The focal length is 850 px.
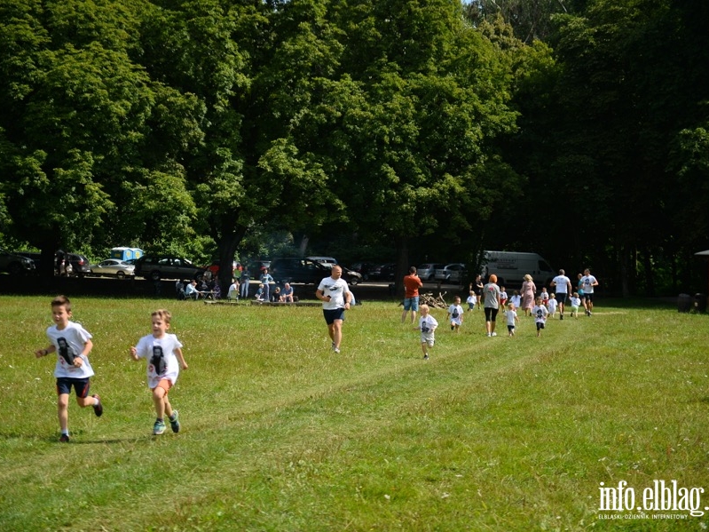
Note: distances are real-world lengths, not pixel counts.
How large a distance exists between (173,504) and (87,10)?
3836 cm

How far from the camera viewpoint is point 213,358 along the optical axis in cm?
1965

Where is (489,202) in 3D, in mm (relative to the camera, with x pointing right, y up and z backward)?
(7339, 3430, -46508)

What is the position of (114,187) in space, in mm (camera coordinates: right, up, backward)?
(-11617, 3773, -40962)

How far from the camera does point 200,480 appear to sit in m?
8.88

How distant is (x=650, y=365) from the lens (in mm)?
18676

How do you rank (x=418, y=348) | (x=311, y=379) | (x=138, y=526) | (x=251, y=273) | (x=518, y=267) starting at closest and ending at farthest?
(x=138, y=526)
(x=311, y=379)
(x=418, y=348)
(x=518, y=267)
(x=251, y=273)

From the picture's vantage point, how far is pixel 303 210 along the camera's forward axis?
43.5 m

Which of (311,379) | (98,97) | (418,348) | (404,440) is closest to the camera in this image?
(404,440)

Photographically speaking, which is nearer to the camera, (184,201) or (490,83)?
(184,201)

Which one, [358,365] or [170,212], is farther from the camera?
[170,212]

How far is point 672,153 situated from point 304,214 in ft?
59.7

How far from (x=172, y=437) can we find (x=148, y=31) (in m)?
35.4

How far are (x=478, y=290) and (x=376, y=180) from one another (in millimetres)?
9561

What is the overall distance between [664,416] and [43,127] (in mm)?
33777

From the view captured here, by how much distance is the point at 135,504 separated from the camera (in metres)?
8.17

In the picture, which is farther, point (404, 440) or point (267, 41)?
point (267, 41)

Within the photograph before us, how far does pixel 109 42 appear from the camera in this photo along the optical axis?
41.5m

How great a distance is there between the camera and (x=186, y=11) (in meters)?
43.4

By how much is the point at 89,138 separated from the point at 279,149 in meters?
9.20

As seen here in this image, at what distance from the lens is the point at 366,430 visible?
37.7 feet

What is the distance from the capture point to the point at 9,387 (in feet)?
50.7

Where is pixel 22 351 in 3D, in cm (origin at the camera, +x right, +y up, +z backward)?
(-778, -200, -1985)
